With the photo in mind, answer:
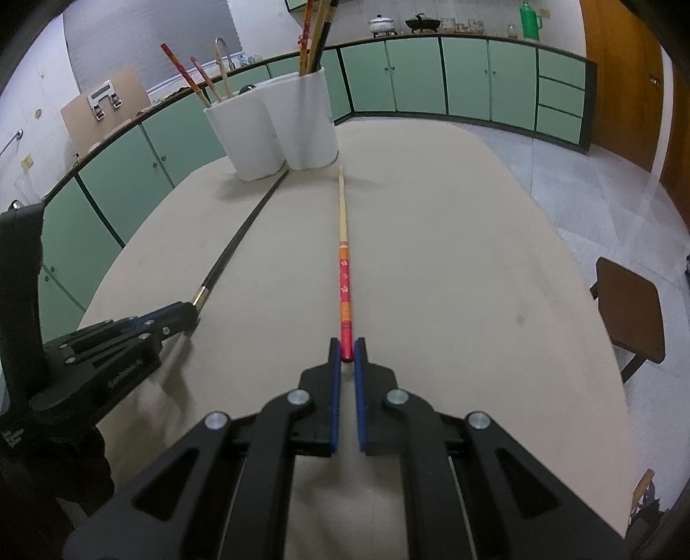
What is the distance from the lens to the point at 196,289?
0.685ft

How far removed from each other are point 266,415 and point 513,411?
115mm

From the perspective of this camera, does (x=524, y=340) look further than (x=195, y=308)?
No

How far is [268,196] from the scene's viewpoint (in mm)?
283

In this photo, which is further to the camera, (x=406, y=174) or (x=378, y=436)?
(x=406, y=174)

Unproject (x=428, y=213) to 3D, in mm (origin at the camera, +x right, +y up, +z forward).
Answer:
(69, 57, 209)

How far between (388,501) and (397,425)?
61 millimetres

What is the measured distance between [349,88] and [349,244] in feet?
8.40

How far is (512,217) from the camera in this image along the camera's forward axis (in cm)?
18.7

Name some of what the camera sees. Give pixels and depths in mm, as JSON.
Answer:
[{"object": "red-handled bamboo chopstick", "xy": [343, 258], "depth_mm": 183}]

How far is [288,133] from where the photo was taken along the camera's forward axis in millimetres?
276

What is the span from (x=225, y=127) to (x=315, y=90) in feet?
0.40

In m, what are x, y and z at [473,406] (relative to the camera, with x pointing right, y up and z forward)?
(0.062, -0.061, 0.109)

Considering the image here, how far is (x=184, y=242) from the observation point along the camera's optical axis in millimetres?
271

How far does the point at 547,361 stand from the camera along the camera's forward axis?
110 mm

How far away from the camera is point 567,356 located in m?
0.11

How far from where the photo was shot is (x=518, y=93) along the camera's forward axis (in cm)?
123.1
